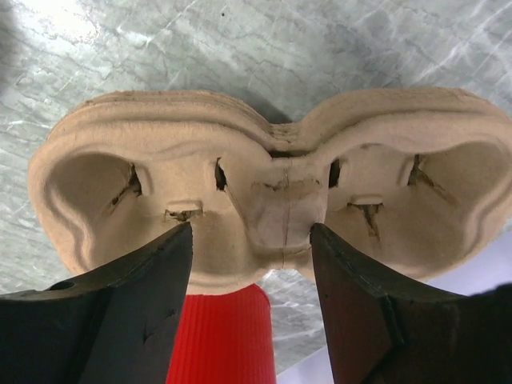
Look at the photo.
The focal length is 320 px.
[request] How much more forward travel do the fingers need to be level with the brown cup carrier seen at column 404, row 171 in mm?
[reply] 42 mm
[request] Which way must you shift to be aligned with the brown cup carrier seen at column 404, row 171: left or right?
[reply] Right
